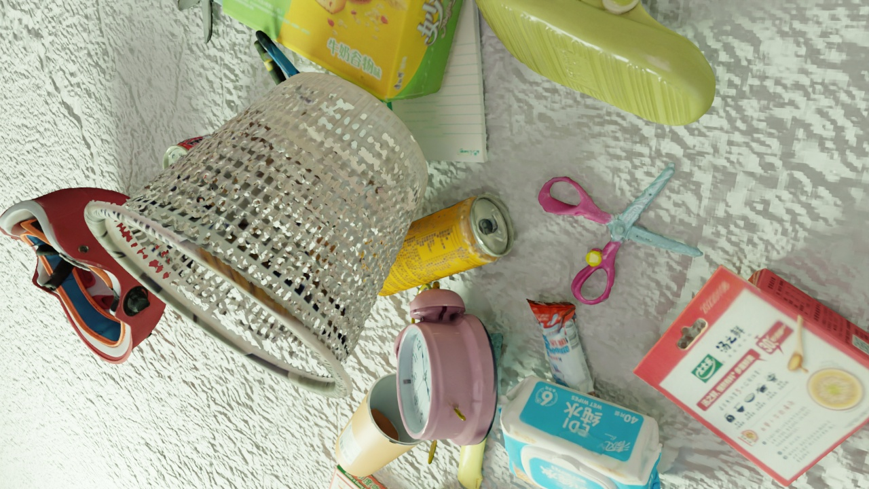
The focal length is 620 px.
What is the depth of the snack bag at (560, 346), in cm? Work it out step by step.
Edges: (553, 302), (584, 393)
Real size ≈ 8.2 cm
Apparent size = √((584 − 553)² + (393 − 302)²) = 96 px
Distance = focal length × real size ÷ apparent size = 620 × 8.2 ÷ 96 = 53.0 cm
